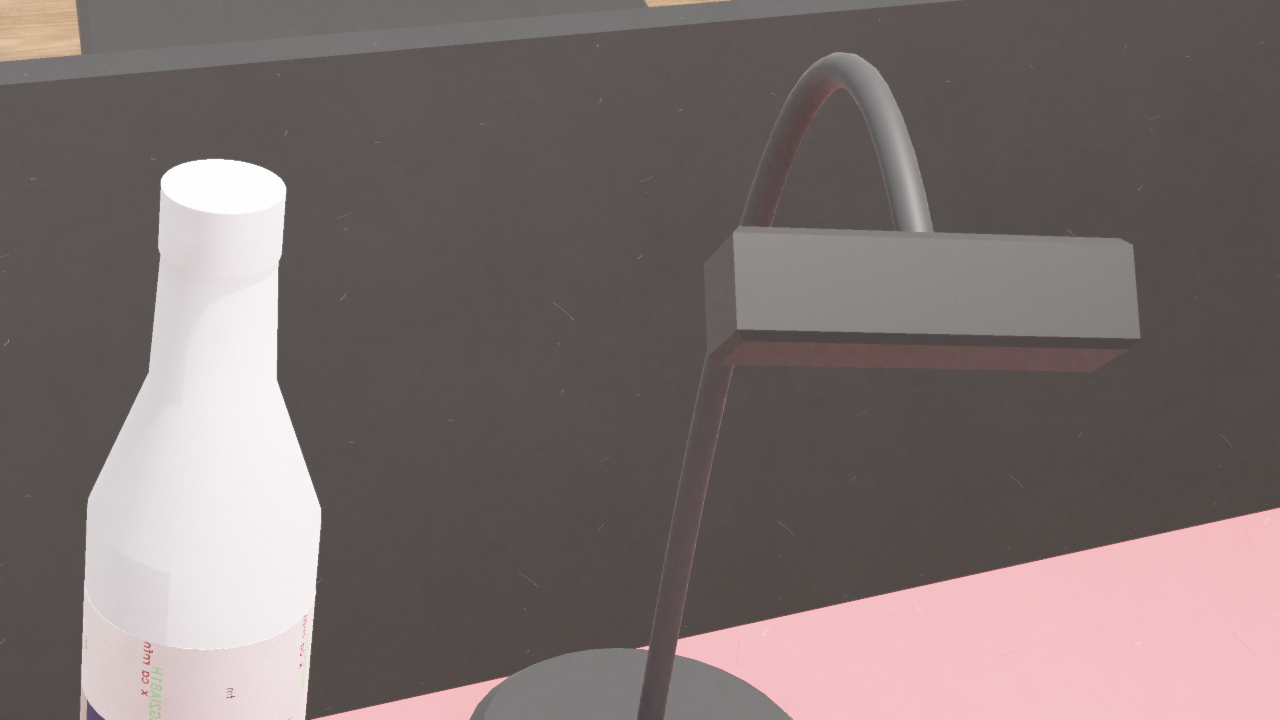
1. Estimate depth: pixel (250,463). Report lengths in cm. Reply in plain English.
That's 65.5 centimetres.
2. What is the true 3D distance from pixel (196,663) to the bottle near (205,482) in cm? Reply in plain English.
Best guess: 5.0 centimetres.
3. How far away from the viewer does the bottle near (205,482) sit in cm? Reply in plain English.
Roughly 65.2 centimetres.
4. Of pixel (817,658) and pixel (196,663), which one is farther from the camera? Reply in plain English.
Pixel (817,658), I'd say.
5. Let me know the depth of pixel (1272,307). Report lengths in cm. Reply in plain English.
It's 133.6 centimetres away.
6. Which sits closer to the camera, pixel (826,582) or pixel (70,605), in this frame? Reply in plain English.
That's pixel (70,605).
